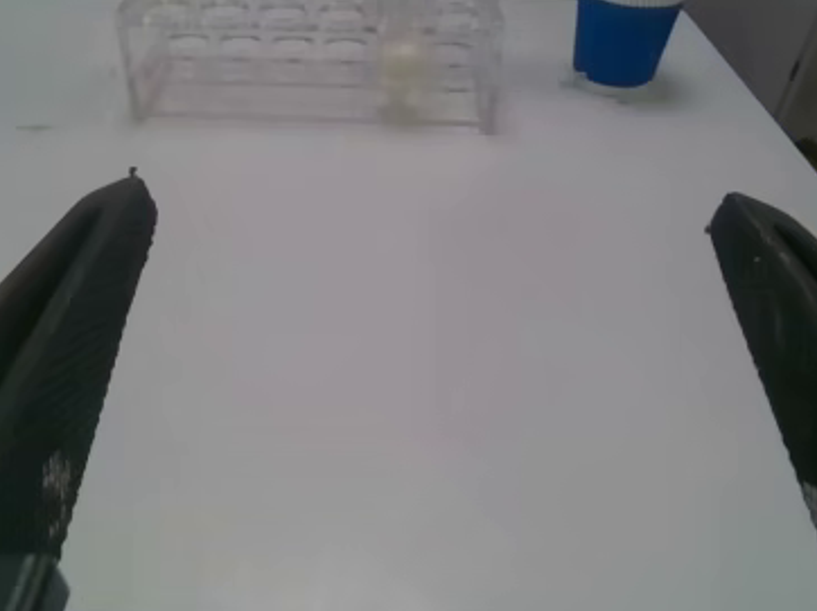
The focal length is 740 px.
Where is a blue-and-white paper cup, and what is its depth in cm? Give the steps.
Position in the image: (630, 1)
Edges: (579, 11), (676, 17)
Size in pixels = √((676 − 579)² + (17 − 11)²) = 97 px
Physical size ≈ 6.4 cm
Distance from the camera = focal length × physical size ÷ size in pixels = 740 × 6.4 ÷ 97 = 48.8 cm
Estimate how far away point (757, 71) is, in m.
1.59
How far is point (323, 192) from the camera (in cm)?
42.6
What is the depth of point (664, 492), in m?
0.28
